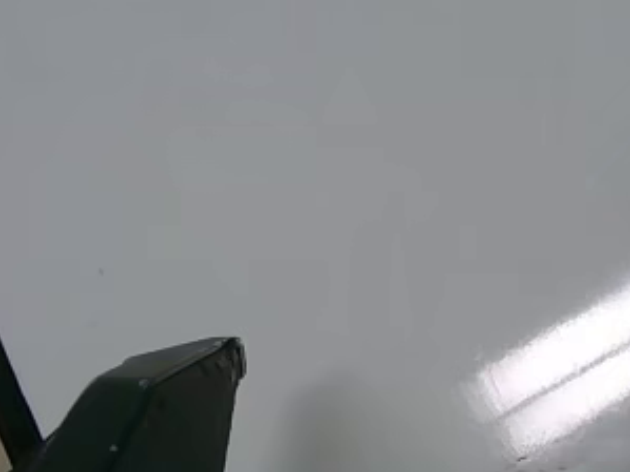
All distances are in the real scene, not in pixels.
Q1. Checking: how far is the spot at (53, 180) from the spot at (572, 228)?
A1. 9.1cm

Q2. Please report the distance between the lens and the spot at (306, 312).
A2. 14.0cm

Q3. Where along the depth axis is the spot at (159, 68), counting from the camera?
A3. 16.4cm

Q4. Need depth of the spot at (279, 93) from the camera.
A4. 16.0cm

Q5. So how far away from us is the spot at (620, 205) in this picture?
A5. 14.3cm

